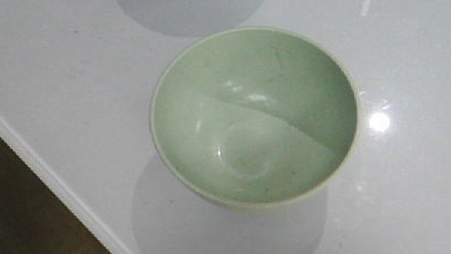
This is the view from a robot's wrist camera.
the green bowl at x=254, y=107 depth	40 centimeters
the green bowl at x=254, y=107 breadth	13 centimeters
